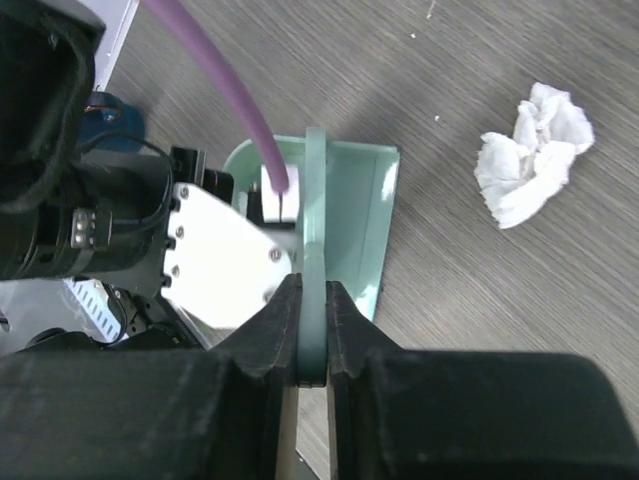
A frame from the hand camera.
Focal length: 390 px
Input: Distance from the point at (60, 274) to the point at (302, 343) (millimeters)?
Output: About 132mm, straight-line.
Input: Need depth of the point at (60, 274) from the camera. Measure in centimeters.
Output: It's roughly 17.2cm from the lens.
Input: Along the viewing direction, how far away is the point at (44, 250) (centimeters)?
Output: About 15.8cm.
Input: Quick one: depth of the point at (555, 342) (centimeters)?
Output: It's 24.0cm away.
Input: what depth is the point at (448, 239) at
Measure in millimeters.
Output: Roughly 261mm from the viewpoint.
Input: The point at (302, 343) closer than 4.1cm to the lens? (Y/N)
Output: N
